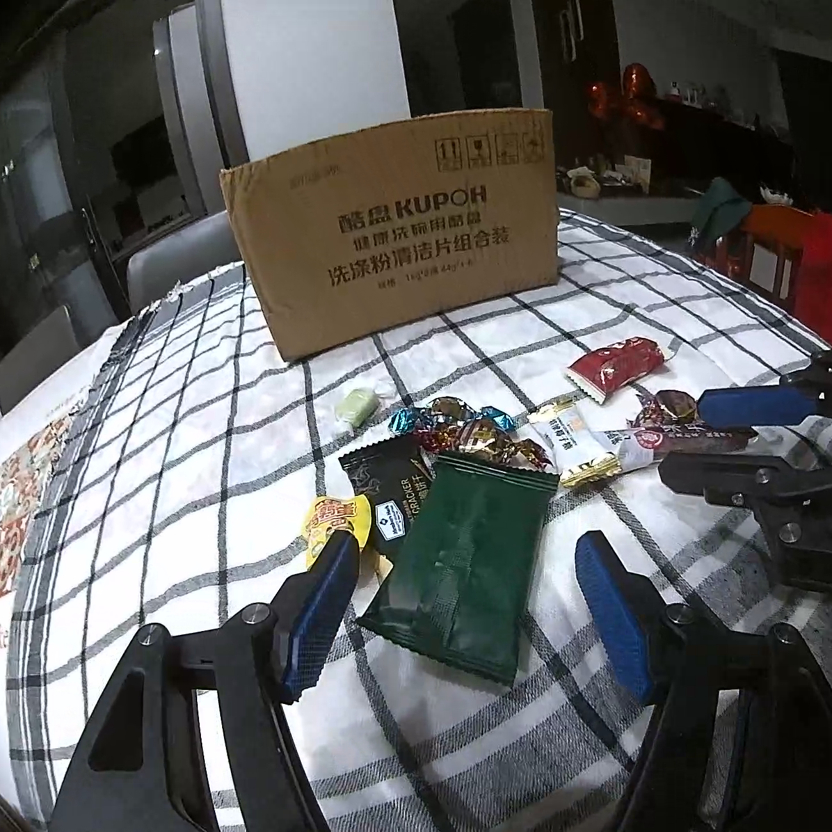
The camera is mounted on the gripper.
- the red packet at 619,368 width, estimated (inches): 1
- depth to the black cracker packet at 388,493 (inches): 7
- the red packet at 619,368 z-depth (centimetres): 20
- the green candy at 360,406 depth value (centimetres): 21
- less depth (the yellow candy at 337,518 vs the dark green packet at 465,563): dark green packet
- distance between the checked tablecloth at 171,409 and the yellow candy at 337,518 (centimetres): 23
